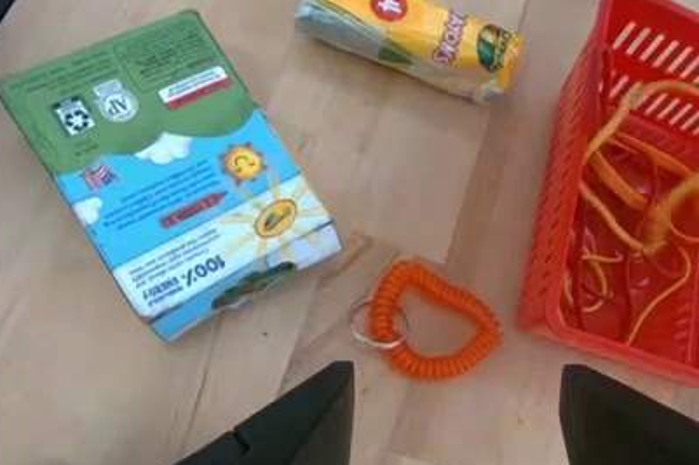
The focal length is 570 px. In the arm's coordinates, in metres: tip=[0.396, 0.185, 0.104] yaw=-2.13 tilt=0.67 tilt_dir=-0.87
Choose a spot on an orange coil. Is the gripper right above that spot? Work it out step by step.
Orange coil: pixel (410, 276)
Going straight down, the gripper lands at: (369, 415)
Offset right in the picture ~ 0.014 m
Offset up in the picture ~ 0.055 m
Picture right, in the arm's axes = (cos(yaw), sin(yaw)) = (cos(-2.13), sin(-2.13)) = (-0.531, -0.848)
Picture up, in the arm's axes = (-sin(yaw), cos(yaw)) = (0.848, -0.531)
Move = offset right * picture right + offset up * picture up = 0.014 * (-0.531, -0.848) + 0.055 * (0.848, -0.531) = (0.039, -0.041) m
New position = tip + move = (0.396, 0.185) + (0.039, -0.041) = (0.435, 0.144) m
Length of the move = sqrt(0.039**2 + (-0.041)**2) = 0.057 m
Lined up (within 0.02 m)? 0.057 >= 0.02, so no
